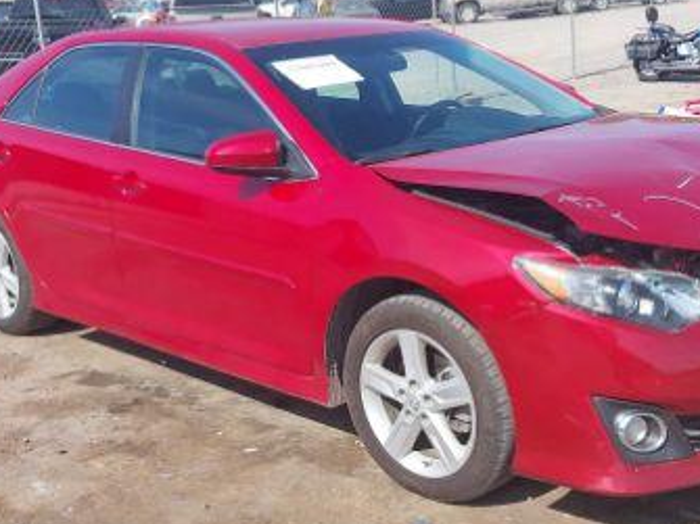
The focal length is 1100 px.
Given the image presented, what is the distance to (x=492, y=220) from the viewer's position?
11.6ft

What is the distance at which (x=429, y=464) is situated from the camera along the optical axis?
3769 mm

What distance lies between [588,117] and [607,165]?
3.67 feet

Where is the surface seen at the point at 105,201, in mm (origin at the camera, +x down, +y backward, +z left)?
(-265, -4796, 1069)

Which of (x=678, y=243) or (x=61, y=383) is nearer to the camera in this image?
(x=678, y=243)

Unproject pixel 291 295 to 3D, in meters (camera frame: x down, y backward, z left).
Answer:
(0.12, -4.06, 0.22)

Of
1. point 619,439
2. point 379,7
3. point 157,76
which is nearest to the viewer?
point 619,439

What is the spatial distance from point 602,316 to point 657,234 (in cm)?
30

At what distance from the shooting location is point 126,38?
503 centimetres

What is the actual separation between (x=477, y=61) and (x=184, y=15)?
1804 cm

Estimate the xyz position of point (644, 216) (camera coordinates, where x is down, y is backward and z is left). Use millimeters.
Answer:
(-140, -3357, -896)

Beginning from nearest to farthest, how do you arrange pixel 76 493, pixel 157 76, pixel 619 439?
pixel 619 439, pixel 76 493, pixel 157 76

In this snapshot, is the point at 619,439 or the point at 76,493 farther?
the point at 76,493

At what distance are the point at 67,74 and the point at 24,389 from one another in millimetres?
1527

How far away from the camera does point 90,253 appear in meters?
4.98

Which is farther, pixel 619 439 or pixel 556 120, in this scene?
pixel 556 120

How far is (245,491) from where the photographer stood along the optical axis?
13.0 feet

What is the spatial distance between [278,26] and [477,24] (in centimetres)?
3069

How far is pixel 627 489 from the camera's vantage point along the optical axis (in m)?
3.28

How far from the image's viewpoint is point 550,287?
331cm

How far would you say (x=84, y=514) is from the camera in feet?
12.7

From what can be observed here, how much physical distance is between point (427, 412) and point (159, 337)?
4.93 feet

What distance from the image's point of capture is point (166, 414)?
4.75 m
